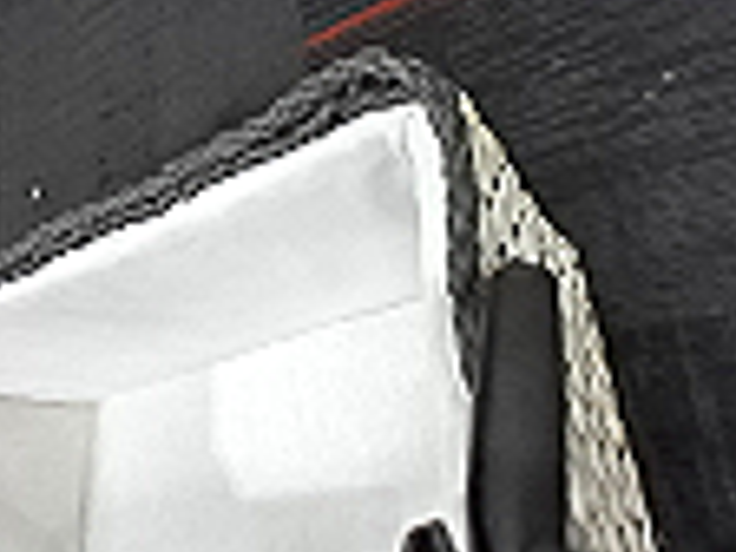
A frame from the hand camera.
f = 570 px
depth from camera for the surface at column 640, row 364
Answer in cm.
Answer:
Roughly 28 cm.
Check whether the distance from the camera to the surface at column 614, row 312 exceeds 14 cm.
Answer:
yes
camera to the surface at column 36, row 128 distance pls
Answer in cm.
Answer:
The depth is 60 cm.
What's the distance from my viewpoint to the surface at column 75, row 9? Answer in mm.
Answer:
Approximately 598 mm.
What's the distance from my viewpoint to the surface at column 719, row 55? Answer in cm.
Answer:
I'd say 28 cm.
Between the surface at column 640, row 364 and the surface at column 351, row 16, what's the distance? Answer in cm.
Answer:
Close to 30 cm.
